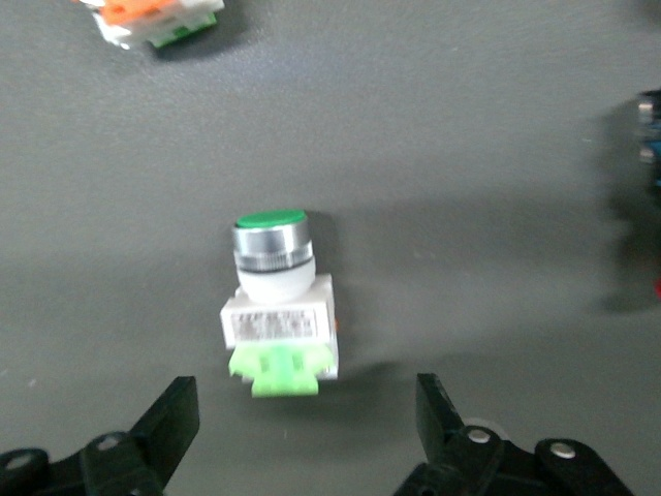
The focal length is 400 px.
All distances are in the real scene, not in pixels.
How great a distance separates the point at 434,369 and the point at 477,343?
2.1 cm

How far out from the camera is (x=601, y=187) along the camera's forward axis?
0.14 m

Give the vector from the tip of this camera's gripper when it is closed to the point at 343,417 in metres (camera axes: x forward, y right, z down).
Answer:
(0.013, 0.015, 0.011)

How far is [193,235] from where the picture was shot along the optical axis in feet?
0.52

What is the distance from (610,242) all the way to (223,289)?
0.496ft

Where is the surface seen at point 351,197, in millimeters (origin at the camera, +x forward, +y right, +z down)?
(150, 7, -20)

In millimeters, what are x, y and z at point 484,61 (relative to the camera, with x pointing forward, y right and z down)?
(135, 51, -65)

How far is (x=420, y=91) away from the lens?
138 mm

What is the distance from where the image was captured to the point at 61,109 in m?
0.15

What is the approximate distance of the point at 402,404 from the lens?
0.17 m

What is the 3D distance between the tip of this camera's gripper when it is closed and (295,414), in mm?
19

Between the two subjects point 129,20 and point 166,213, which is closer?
point 129,20

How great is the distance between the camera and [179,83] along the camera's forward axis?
0.466 ft

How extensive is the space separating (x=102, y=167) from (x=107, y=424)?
0.389 feet

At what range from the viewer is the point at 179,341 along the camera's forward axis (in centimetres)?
17.1

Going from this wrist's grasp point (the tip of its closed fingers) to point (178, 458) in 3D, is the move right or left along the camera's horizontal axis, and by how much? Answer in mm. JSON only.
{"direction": "left", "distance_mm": 42}

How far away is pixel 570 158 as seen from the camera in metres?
0.14

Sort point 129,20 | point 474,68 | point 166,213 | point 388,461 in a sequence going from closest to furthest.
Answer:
point 129,20
point 474,68
point 166,213
point 388,461

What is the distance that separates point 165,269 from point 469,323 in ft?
0.41

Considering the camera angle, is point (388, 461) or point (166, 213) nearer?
point (166, 213)

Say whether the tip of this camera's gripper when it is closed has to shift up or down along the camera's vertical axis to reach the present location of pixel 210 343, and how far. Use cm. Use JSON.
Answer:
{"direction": "up", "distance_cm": 2.3}

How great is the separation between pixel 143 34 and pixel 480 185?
0.403 feet

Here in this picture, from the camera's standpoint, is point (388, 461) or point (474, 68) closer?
point (474, 68)

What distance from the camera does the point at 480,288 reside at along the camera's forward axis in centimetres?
15.7

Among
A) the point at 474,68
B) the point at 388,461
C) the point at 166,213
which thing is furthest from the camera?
the point at 388,461

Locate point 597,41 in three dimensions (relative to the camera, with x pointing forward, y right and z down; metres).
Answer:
(0.131, 0.087, -0.070)

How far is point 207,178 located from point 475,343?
0.12 m
